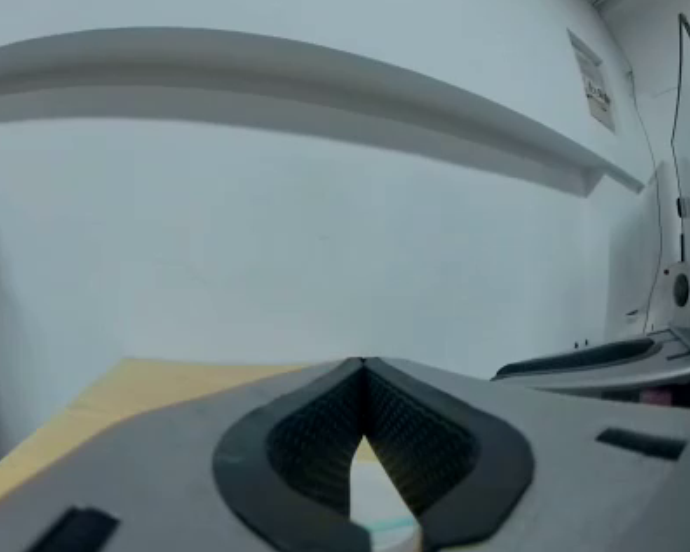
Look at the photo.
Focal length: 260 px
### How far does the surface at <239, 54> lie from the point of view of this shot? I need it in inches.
18.4 inches.

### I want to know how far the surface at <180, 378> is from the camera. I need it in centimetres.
50.9 centimetres.

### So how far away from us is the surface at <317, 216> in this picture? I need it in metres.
0.648 metres.

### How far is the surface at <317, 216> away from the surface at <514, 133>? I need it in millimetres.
804 millimetres.

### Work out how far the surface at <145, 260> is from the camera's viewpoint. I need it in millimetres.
542 millimetres.

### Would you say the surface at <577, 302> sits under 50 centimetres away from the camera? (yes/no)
No.

